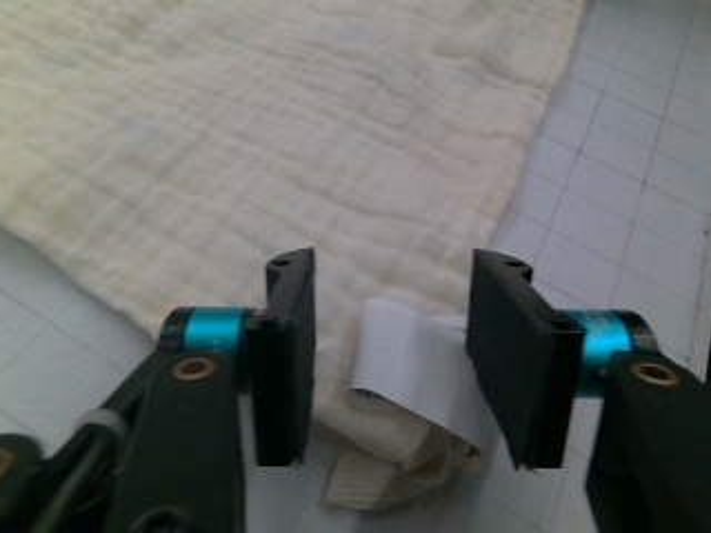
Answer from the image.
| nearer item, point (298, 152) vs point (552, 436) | point (552, 436) |
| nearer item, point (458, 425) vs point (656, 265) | point (458, 425) |
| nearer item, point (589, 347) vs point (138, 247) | point (589, 347) |
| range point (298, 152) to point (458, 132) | 6cm |
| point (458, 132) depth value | 16cm |
